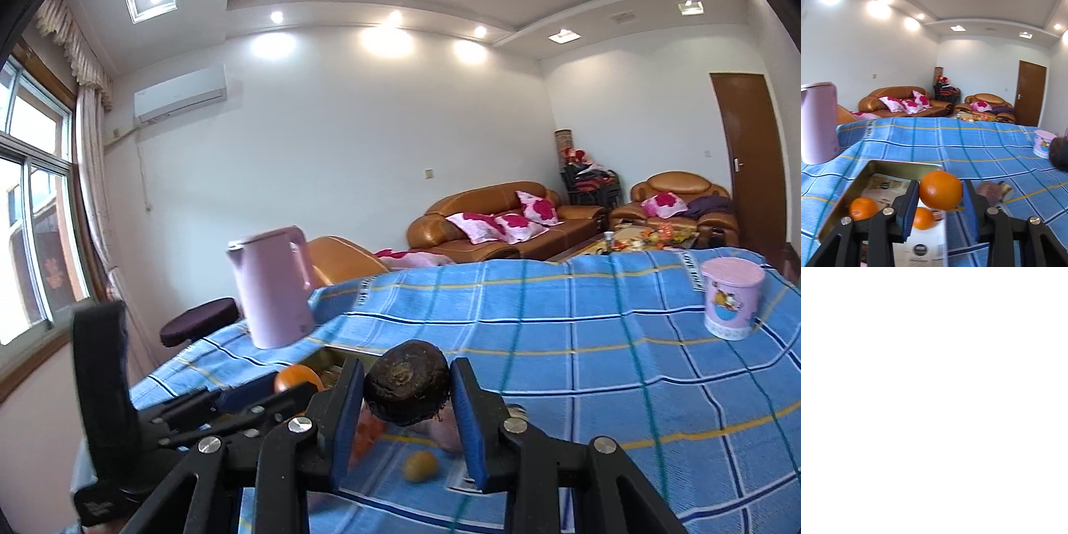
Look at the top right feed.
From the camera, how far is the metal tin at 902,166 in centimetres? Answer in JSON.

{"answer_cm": 27.0}

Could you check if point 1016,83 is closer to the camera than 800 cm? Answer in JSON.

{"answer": true}

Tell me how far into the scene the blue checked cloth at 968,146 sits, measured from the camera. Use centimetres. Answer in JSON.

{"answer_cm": 44.8}

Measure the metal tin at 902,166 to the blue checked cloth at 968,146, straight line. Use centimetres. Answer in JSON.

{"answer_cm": 24.7}

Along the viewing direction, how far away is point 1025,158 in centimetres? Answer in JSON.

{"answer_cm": 39.4}

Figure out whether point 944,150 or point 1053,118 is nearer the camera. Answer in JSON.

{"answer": "point 944,150"}

